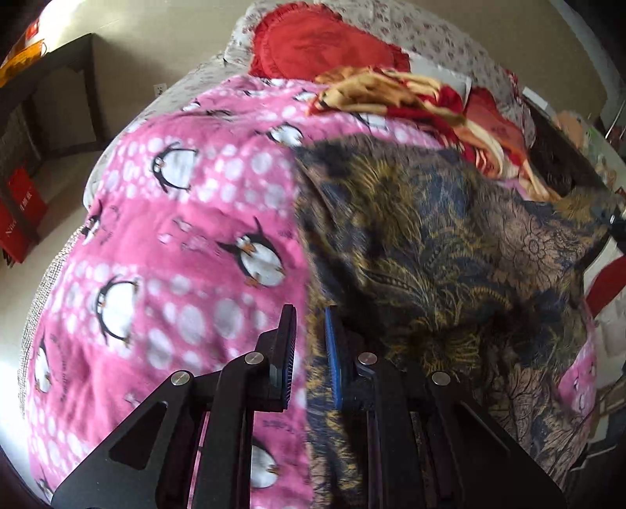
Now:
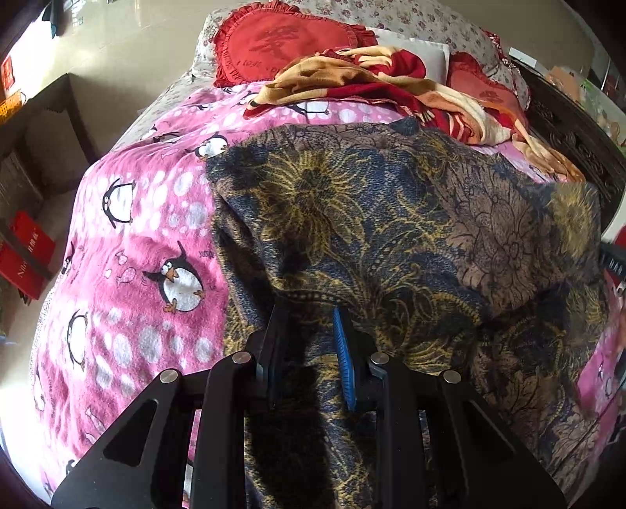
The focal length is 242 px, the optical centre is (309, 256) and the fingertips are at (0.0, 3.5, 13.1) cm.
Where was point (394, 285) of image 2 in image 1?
[443, 280]
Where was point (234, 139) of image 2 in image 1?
[308, 132]
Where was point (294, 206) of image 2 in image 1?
[374, 203]
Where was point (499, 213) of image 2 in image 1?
[516, 234]
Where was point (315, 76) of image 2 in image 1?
[379, 94]
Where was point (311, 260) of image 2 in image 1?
[385, 250]
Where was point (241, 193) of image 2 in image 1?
[335, 182]
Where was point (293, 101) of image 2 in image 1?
[357, 110]
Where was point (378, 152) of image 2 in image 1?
[437, 172]
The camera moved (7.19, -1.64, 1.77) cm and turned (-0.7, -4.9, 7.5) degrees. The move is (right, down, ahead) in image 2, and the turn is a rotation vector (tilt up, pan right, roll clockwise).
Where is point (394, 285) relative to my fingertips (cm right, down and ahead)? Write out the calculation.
Match in image 1: (443, 280)
Lens distortion: too large to triangulate
Depth by eye ≈ 15.1 cm
Right of the camera ≈ 5.6 cm
Down from the camera ≈ 1.9 cm
Offset = (right, down, depth) - fingertips = (5.6, 1.9, 15.1) - (0.0, 3.5, 13.1) = (5.6, -1.6, 2.0) cm
Between the fingers? no
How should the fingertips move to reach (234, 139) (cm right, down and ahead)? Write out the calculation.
Match in image 1: (308, 132)
Lens distortion: too large to triangulate
Depth by eye ≈ 20.2 cm
Right of the camera ≈ -7.1 cm
Down from the camera ≈ -11.1 cm
Offset = (right, down, depth) - fingertips = (-7.1, -11.1, 20.2) - (0.0, 3.5, 13.1) = (-7.1, -14.6, 7.1) cm
Between the fingers? no
